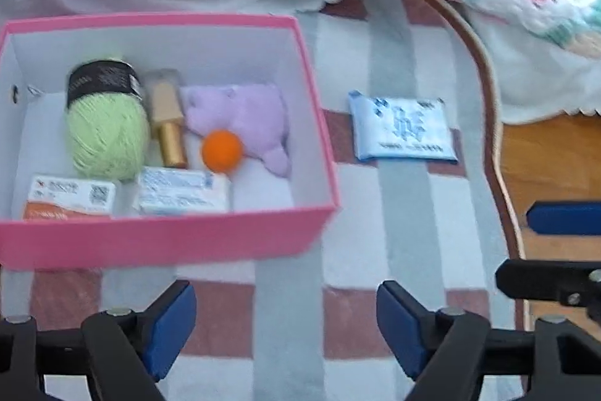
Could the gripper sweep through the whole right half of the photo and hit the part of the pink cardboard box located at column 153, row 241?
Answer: No.
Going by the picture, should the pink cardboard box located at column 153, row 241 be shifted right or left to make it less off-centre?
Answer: Right.
